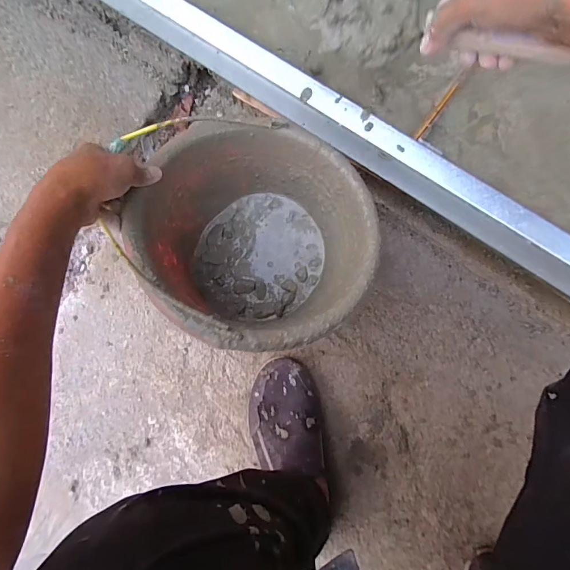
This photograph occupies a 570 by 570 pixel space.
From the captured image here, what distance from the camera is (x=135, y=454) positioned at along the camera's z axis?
0.608 meters

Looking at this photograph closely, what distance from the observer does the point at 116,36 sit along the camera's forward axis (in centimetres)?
65.1

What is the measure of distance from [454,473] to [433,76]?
574 millimetres

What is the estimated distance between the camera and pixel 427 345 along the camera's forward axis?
615mm

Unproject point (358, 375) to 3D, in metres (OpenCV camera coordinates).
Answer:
(0.115, 0.141, 0.617)

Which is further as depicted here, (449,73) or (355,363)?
(355,363)

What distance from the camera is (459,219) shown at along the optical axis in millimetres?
506

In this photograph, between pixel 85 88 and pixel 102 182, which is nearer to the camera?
pixel 102 182

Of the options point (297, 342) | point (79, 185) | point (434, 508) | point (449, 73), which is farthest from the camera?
point (434, 508)

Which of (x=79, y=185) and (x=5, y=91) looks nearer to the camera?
(x=79, y=185)

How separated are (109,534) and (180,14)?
57.9 centimetres

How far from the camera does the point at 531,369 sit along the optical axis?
0.608m

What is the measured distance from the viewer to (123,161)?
13.76 inches

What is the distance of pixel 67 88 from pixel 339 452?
78.9 cm

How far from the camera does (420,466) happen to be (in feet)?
1.972

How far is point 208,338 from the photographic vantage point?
39.1cm

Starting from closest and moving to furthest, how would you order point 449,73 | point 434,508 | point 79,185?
1. point 79,185
2. point 449,73
3. point 434,508

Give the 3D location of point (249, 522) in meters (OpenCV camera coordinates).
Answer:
(-0.025, 0.163, 0.272)

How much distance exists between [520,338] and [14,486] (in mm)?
652

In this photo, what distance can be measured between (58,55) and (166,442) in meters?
0.724

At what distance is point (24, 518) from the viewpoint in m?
0.230

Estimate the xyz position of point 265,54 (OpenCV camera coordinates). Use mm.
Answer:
(-26, -306, 473)

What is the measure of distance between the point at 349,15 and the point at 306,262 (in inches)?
12.10
